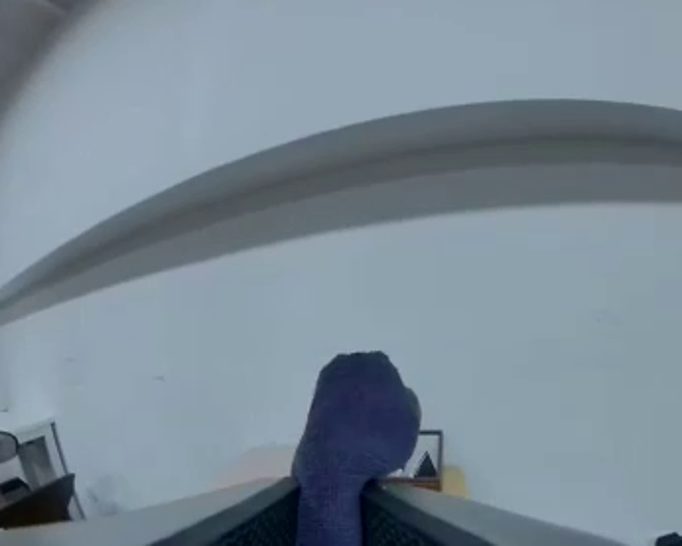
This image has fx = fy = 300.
Could you estimate how far the cloth at (349, 428) is from the camera? [centimeters] Roughly is fine. Just the number.
9
Range to the point at (239, 521)? [centimeters] Roughly is fine. Just the number.
6
What's the depth to the point at (527, 385)? [centimeters] Roughly is fine. Just the number.
56
Compute the depth of the point at (373, 474) in camera coordinates. [centimeters] Roughly is fine. Just the number.
9
What is the depth value of the point at (69, 276)? [centimeters] Roughly is fine. Just the number.
103
